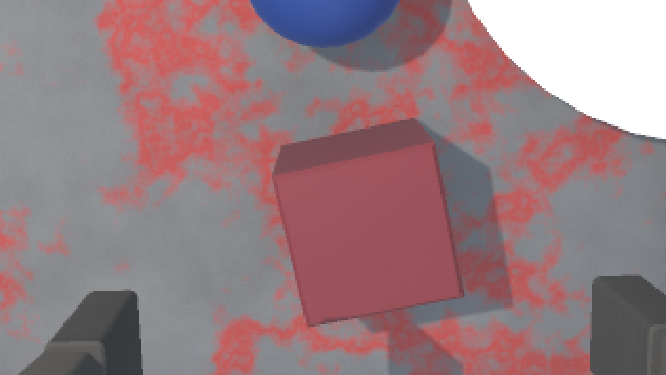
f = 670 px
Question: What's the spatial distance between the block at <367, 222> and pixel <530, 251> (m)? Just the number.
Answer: 0.092

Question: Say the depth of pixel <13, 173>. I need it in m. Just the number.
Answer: 0.266

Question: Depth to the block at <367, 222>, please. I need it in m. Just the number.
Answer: 0.217

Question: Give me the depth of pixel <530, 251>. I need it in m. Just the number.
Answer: 0.276

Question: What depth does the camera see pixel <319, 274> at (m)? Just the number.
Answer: 0.221

